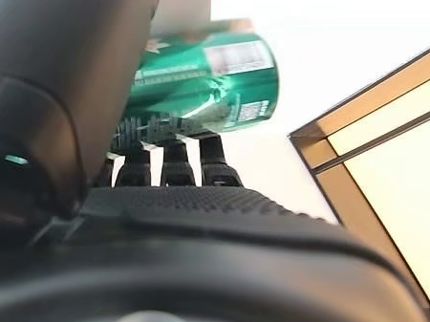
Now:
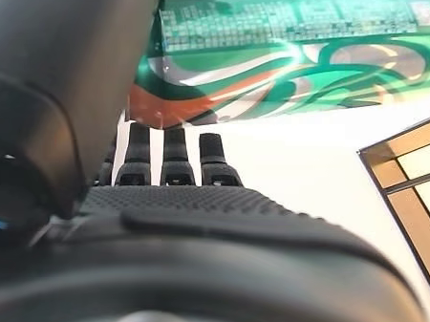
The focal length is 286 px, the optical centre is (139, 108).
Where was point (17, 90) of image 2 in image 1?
on the gripper
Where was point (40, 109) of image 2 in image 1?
on the gripper
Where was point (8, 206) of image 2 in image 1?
on the gripper
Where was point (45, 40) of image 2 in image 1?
on the gripper
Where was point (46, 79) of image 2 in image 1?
on the gripper
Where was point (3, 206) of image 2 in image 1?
on the gripper
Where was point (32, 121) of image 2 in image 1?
on the gripper
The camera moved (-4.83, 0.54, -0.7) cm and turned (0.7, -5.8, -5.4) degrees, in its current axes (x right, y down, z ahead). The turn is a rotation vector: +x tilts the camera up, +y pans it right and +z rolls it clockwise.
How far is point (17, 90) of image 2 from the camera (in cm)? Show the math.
Same point in image 1: it moves with the camera, so can't triangulate
Depth by eye ≈ 4.7 cm
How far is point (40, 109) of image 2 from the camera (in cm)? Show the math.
Same point in image 1: it moves with the camera, so can't triangulate
Depth by eye ≈ 4.7 cm
